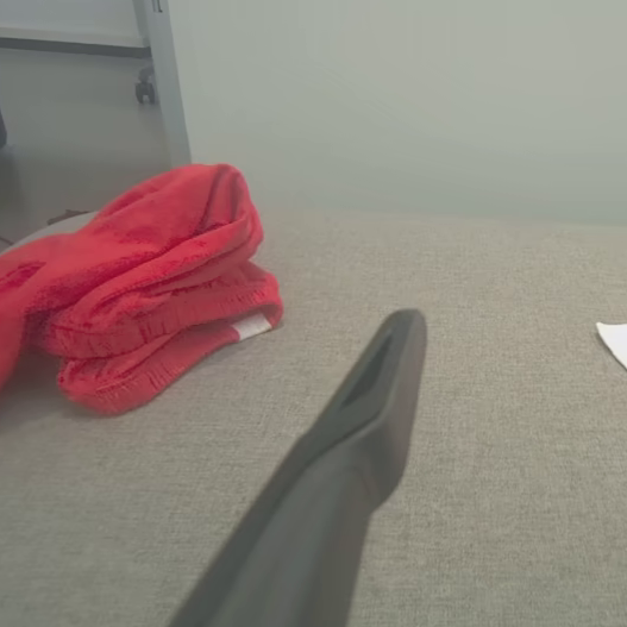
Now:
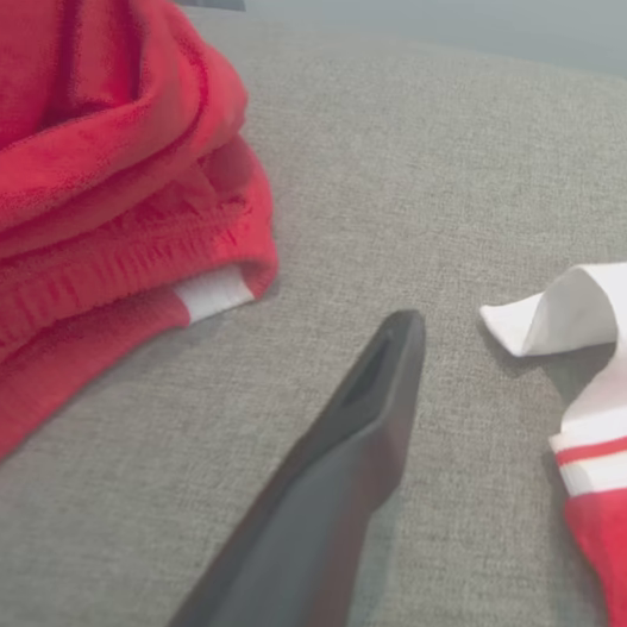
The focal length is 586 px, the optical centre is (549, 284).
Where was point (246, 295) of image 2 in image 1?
[267, 326]
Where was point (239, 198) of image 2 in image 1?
[262, 279]
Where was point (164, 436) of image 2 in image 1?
[233, 383]
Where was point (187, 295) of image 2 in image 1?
[237, 326]
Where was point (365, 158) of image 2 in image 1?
[324, 267]
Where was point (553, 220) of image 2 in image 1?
[433, 284]
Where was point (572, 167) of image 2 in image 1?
[446, 260]
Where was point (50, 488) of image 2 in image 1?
[180, 405]
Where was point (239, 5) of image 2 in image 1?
hidden
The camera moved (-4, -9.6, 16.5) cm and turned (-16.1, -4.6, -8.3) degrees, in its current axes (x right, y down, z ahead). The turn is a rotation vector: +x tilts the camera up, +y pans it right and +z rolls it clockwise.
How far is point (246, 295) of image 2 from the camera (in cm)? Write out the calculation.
In image 1: (267, 326)
Lens distortion: small
Corrected for the turn = (267, 326) rotated by (16.1, 4.6, 8.3) degrees = (325, 123)
Shift in y = 123 - 295 = -172 px
Pixels from centre = 123 - 284 = -161 px
Depth = (focal length * move down - pixels from centre * move ahead) / shift = (586 * (-9.6) - (-161) * 16.5) / (-172) = (-5625.6 - (-2656.5)) / (-172) = -2969.1 / (-172) = 17.3 cm
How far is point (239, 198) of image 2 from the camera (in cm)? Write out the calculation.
In image 1: (262, 279)
Lens distortion: small
Corrected for the turn = (262, 279) rotated by (16.1, 4.6, 8.3) degrees = (321, 73)
Shift in y = 73 - 198 = -125 px
Pixels from centre = 73 - 284 = -211 px
Depth = (focal length * move down - pixels from centre * move ahead) / shift = (586 * (-9.6) - (-211) * 16.5) / (-125) = (-5625.6 - (-3481.5)) / (-125) = -2144.1 / (-125) = 17.2 cm
